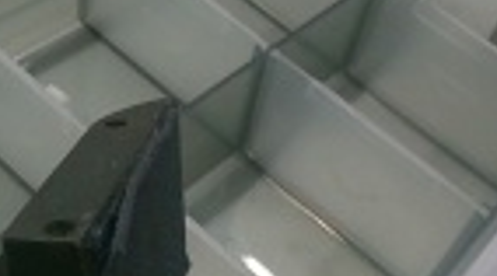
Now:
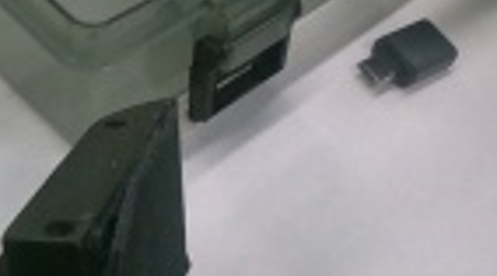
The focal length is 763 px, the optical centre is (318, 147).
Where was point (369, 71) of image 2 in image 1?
out of view
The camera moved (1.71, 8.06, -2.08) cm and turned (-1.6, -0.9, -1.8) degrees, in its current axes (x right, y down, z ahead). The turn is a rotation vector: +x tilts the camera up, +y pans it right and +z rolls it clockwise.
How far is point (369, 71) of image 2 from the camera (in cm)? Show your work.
In image 1: out of view, so can't triangulate
Depth by eye ~ 19.3 cm
